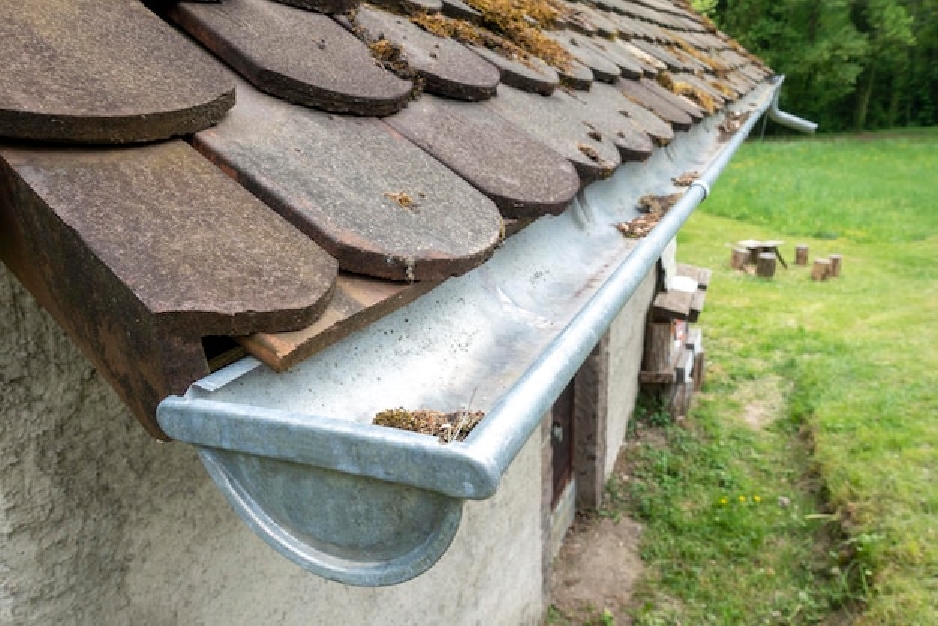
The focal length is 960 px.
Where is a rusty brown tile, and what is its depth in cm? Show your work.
Location: (354, 187)
Edge pixels: (219, 125), (489, 253)
Size in pixels = √((489 − 219)² + (253 − 125)²) = 299 px
Real size ≈ 17.0 cm
Distance = focal length × real size / size in pixels = 960 × 17.0 / 299 = 54.6 cm
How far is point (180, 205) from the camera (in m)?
0.474
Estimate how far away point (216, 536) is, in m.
0.715
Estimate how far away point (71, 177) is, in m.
0.456
